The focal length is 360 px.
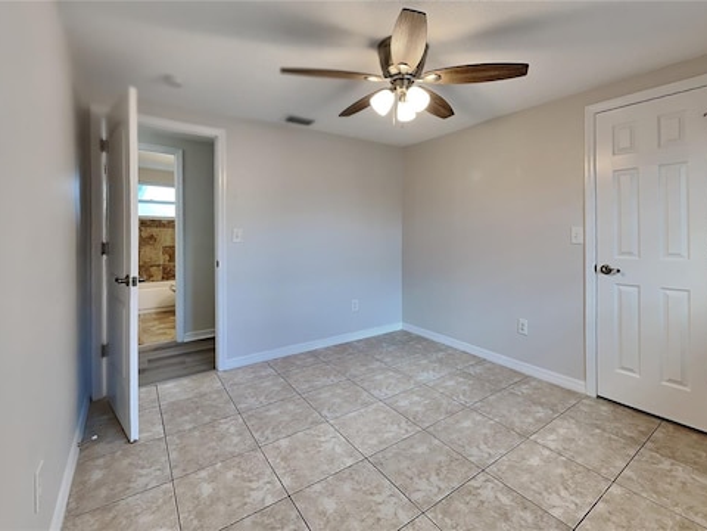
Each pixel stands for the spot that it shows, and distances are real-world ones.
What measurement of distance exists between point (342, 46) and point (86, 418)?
267 cm

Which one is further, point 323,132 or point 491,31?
point 323,132

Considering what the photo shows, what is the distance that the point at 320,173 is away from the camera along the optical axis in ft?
11.5

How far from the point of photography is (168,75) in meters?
2.29

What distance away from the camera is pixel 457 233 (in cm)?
343

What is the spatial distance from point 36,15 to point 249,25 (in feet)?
2.62

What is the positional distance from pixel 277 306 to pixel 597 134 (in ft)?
9.34

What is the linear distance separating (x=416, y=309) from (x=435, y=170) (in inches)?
59.3

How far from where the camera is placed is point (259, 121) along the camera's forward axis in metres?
3.14

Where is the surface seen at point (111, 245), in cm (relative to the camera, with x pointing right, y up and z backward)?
(-155, 13, -243)

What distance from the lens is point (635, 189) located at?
2.15m

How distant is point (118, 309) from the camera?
233 cm

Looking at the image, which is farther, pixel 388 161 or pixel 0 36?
pixel 388 161

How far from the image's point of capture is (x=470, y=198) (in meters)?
3.27

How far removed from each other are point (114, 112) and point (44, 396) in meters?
1.70

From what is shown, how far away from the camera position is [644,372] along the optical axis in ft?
7.09

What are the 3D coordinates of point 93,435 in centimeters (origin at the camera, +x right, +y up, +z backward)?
(-146, -96, -213)

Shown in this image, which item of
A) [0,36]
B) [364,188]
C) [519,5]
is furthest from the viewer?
[364,188]

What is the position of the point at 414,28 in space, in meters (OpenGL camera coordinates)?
(0.24, 0.92, -1.39)

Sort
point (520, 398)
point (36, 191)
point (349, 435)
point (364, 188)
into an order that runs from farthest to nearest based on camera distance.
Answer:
1. point (364, 188)
2. point (520, 398)
3. point (349, 435)
4. point (36, 191)

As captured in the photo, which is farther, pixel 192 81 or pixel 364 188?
pixel 364 188

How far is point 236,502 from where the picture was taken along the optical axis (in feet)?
5.17

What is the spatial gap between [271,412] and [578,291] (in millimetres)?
2275
